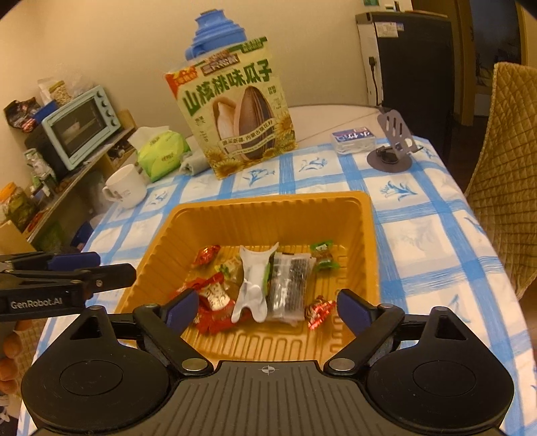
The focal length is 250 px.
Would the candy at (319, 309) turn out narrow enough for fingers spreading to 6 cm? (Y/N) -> Y
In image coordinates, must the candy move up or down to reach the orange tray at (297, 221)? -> up
